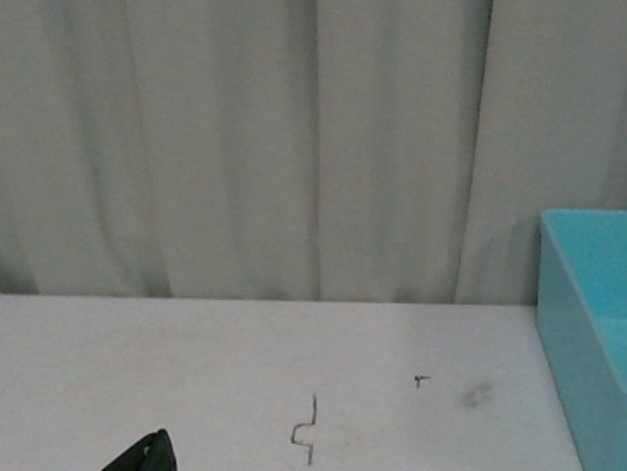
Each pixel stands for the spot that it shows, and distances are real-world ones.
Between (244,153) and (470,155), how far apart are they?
0.17m

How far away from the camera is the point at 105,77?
0.53 m

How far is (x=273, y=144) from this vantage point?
538mm

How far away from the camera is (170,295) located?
63.1cm

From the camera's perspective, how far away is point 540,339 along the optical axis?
21.58 inches

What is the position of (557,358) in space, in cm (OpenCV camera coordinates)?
(18.0, 9.1, 48.6)

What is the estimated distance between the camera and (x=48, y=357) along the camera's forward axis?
21.90 inches

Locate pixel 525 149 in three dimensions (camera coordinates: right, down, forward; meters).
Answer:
(0.159, -0.064, 0.509)

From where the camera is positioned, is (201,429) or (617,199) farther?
(617,199)

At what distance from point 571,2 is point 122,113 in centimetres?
33.3

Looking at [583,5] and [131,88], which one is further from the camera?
[131,88]

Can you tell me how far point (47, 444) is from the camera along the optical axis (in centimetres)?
46.9

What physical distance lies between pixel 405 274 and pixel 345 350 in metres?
0.09

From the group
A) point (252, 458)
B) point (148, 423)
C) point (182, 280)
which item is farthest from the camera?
point (182, 280)

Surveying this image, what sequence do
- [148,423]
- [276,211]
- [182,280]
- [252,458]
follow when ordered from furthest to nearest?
[182,280]
[276,211]
[148,423]
[252,458]

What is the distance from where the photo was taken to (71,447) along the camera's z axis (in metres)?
0.46

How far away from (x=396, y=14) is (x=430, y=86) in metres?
0.06

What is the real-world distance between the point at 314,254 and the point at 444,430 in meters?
0.20

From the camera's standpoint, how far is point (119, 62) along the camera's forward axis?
1.717ft

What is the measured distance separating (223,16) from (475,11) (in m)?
0.17

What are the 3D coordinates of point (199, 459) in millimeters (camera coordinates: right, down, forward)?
(-75, 148, 447)

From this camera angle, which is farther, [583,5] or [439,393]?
[439,393]

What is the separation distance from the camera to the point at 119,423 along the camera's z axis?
1.588 ft
